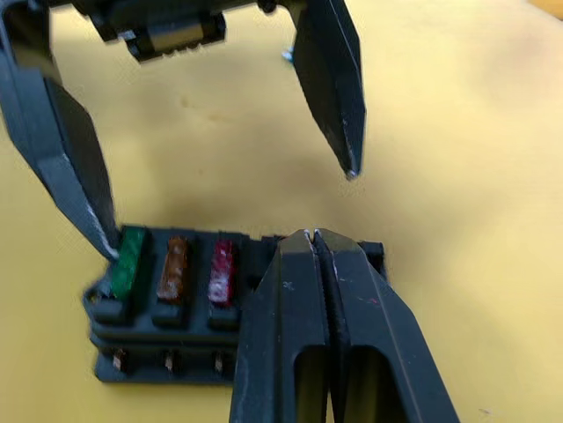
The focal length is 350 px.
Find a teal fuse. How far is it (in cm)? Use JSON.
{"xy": [124, 272], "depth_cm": 10.0}
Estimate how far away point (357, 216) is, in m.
0.158
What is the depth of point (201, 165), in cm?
16.3
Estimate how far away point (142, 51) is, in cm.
12.0
